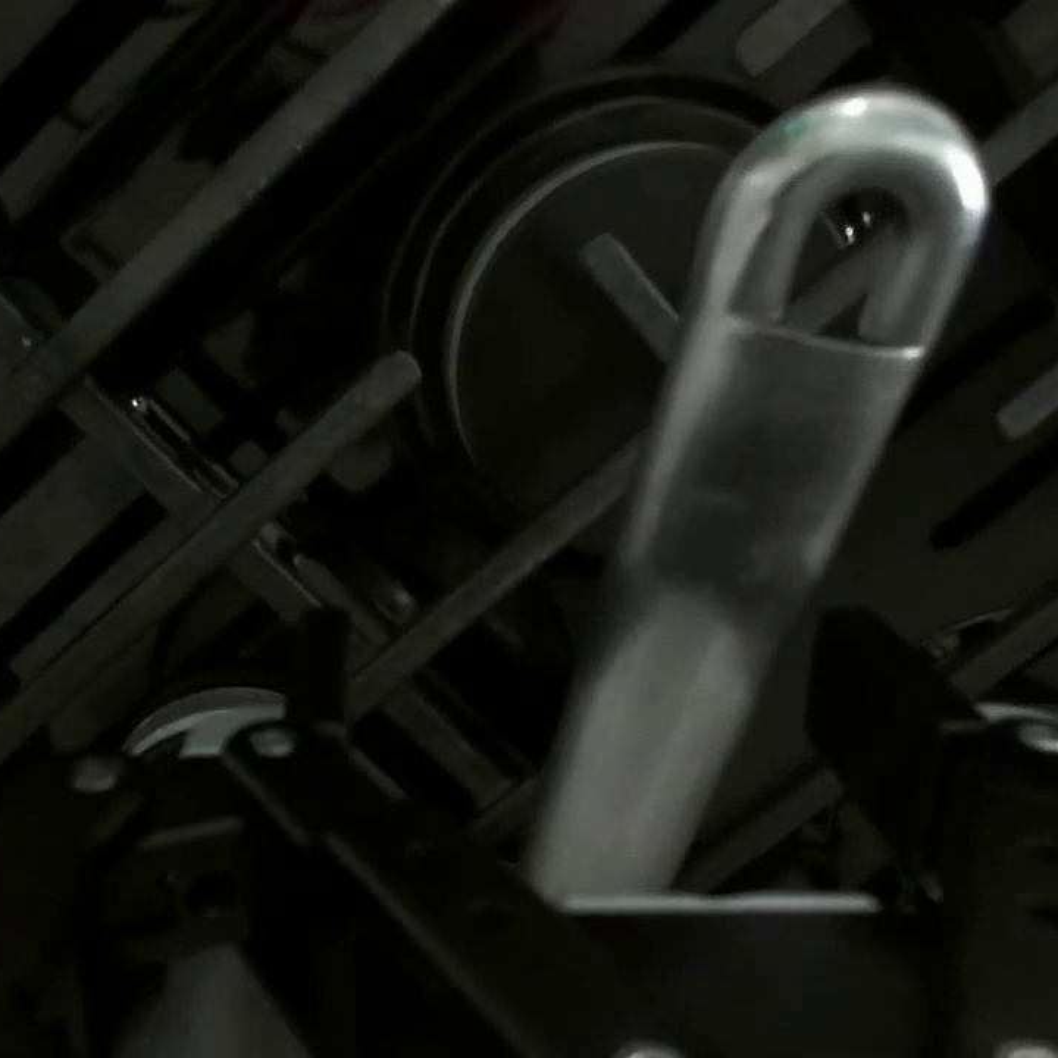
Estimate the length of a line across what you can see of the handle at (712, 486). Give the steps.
Physical size ≈ 2.7 cm
Opposite edges: (642, 453), (835, 546)
Apparent size = √((835 − 642)² + (546 − 453)²) = 214 px
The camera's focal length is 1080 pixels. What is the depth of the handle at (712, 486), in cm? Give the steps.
Distance from the camera = focal length × physical size / apparent size = 1080 × 2.7 / 214 = 13.6 cm
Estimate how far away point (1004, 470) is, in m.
0.29
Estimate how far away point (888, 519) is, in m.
0.29
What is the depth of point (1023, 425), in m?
0.23
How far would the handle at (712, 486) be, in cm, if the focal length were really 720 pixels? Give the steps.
Distance from the camera = focal length × physical size / apparent size = 720 × 2.7 / 214 = 9.1 cm
